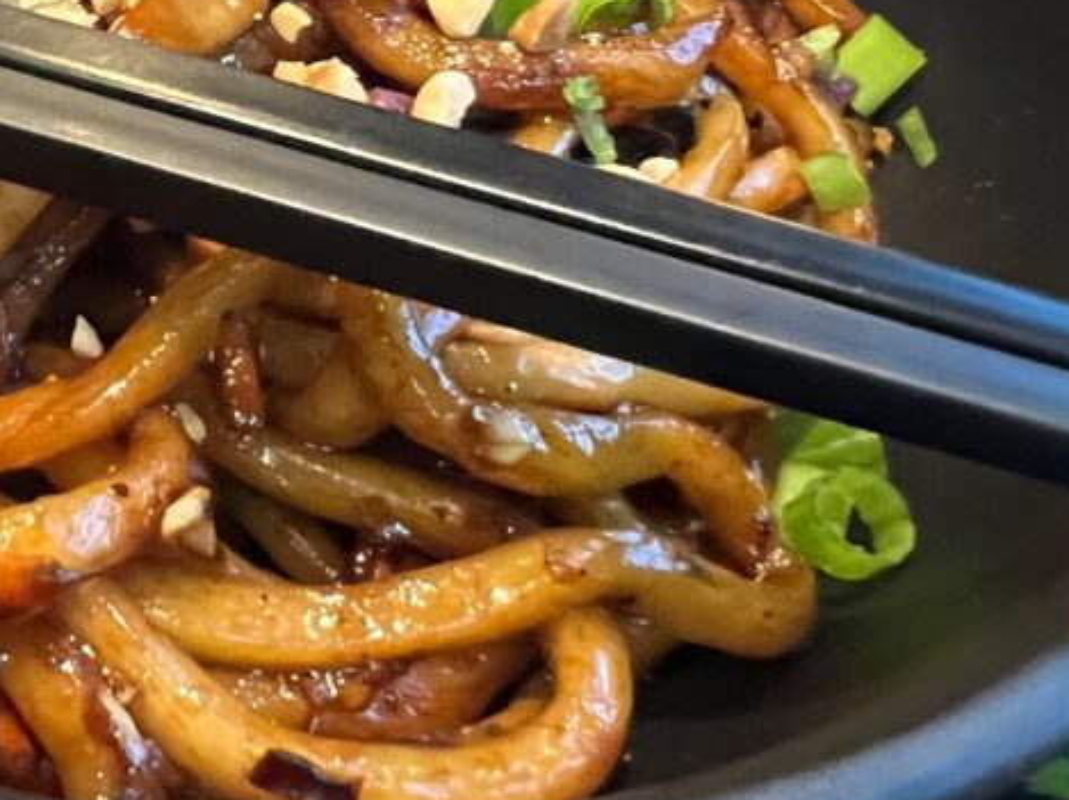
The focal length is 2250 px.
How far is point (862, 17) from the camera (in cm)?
32.1
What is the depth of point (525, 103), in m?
0.285
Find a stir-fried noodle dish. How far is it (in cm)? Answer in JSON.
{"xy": [176, 388], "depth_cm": 24.9}
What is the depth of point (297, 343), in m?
0.261
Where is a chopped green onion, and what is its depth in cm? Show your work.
Pixel: (839, 498)
Edge pixels: (785, 413), (883, 570)
Size in the image = √((883 - 785)² + (570 - 413)²) = 185 px
True size ≈ 2.1 cm
Depth = focal length · true size / size in the image = 2250 · 2.1 / 185 = 25.5 cm
